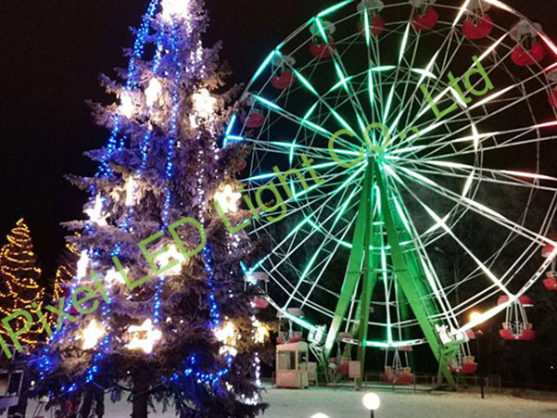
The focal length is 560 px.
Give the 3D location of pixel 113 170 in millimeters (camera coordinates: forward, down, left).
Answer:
(7299, -513, 2175)

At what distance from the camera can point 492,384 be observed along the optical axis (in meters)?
25.2

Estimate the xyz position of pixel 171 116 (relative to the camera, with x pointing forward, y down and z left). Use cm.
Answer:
(757, -126, 145)

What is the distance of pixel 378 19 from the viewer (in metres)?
16.5

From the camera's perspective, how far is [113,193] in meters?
7.38

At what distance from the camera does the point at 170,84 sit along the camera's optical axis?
25.1 ft

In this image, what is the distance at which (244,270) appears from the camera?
756cm

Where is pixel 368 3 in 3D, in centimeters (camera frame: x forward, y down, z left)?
(1711, -625, -273)

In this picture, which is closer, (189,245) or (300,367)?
(189,245)

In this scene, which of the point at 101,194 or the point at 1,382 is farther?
the point at 1,382

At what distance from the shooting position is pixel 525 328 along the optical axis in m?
16.9

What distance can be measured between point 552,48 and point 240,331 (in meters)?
13.2

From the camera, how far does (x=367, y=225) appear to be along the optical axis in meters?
17.9

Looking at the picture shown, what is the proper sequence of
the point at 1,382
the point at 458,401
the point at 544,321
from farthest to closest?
1. the point at 544,321
2. the point at 1,382
3. the point at 458,401

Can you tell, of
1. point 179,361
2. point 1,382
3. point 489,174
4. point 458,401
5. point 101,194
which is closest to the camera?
point 179,361

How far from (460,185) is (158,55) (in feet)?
86.0

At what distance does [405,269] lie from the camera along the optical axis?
1833cm

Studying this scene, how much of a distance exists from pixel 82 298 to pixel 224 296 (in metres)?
1.79

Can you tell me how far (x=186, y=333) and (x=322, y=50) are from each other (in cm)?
1342

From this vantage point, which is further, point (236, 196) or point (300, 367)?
point (300, 367)

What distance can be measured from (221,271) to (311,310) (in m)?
27.2

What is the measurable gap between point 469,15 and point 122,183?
12934 mm

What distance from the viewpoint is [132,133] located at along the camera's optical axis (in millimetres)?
7676
